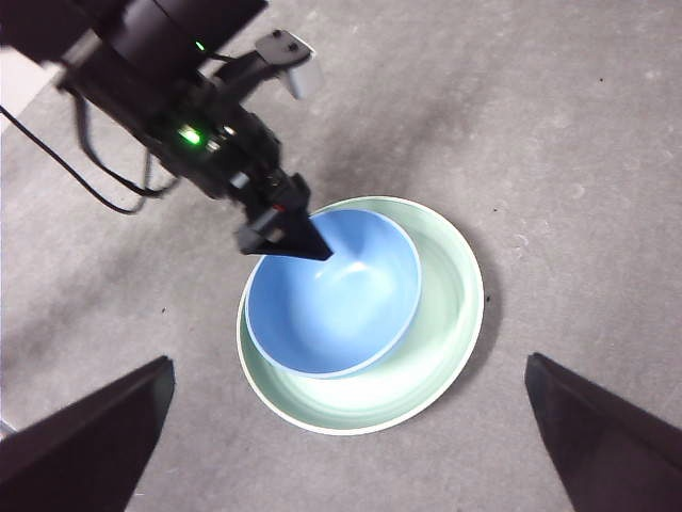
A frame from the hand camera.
**Question:** Forward gap along the gripper's axis between gripper tips and the blue bowl near [323, 319]?
(A) 51.1 centimetres (B) 12.0 centimetres (C) 24.8 centimetres (D) 5.8 centimetres
**Answer:** C

**Question:** Do you know how far the fingertips are from the green plate near [370, 400]?
(A) 78.4 centimetres (B) 24.8 centimetres (C) 44.1 centimetres (D) 139.4 centimetres
**Answer:** B

**Question:** Is the blue bowl near [323, 319] left or right of the robot hand?
(A) right (B) left
**Answer:** B

